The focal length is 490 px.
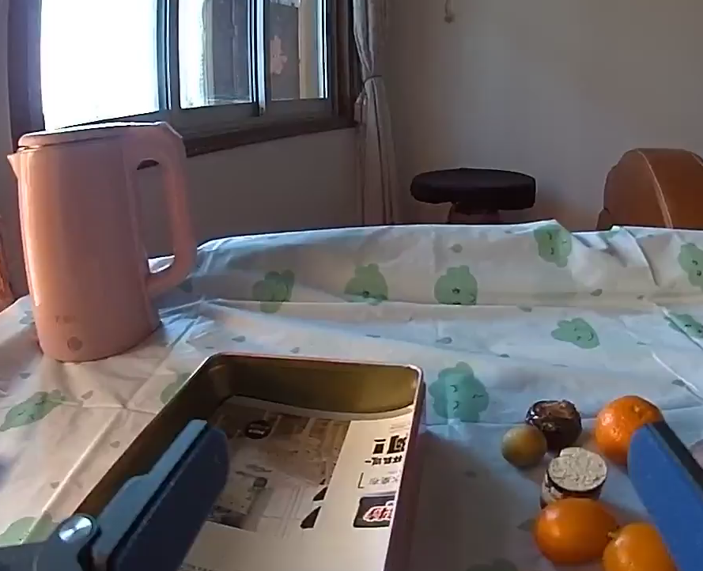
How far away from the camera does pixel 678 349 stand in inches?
13.62

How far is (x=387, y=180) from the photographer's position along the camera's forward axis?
2.47 meters

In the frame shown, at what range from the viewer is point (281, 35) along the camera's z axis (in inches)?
78.41

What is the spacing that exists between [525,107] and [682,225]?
143.8cm

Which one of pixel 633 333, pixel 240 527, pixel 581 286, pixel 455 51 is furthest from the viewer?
pixel 455 51

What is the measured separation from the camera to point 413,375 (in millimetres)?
297

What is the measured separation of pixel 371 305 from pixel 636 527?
0.33 meters

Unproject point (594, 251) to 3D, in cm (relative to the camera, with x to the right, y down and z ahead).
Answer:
(26.1, -3.8, 47.7)

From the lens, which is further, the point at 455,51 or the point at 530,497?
the point at 455,51

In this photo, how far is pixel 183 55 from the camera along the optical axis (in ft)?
4.85

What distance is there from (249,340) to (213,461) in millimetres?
339

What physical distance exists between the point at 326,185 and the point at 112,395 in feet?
6.45

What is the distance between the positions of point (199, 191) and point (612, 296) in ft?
4.48

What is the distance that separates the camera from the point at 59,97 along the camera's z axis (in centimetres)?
107.2

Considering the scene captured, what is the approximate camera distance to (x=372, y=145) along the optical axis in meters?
2.39

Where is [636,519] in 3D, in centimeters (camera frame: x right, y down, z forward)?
(14.8, 12.7, 20.4)

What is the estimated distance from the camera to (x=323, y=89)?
2281mm

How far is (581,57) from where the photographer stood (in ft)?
6.87

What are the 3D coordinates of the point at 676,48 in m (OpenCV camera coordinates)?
(1.609, -1.240, 1.841)

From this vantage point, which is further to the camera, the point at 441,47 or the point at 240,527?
the point at 441,47

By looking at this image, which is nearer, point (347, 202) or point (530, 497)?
point (530, 497)

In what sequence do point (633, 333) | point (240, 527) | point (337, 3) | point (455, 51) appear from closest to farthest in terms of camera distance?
point (240, 527) < point (633, 333) < point (337, 3) < point (455, 51)

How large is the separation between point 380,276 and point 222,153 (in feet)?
4.24
